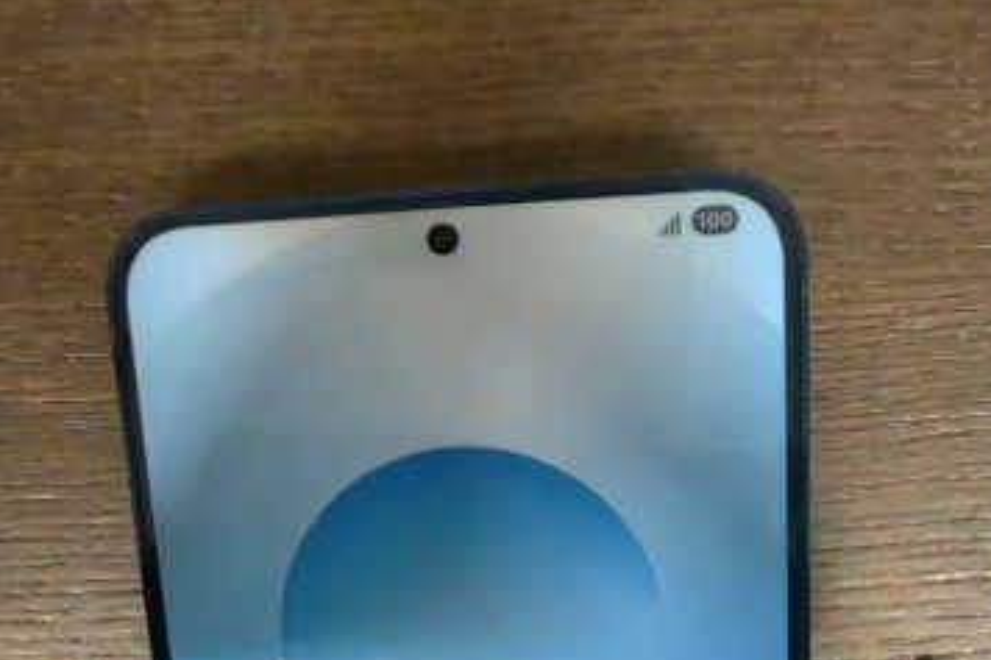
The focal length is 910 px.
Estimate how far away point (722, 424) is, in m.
0.098
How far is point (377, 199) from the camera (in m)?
0.098
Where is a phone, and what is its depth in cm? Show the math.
Location: (466, 391)
Edge pixels: (140, 543), (805, 536)
Size in the image = √((805 - 140)² + (543 - 536)²) = 665 px
Physical size ≈ 7.6 cm
Depth = focal length × physical size / size in the image = 910 × 7.6 / 665 = 10.4 cm
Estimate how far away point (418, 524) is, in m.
0.103
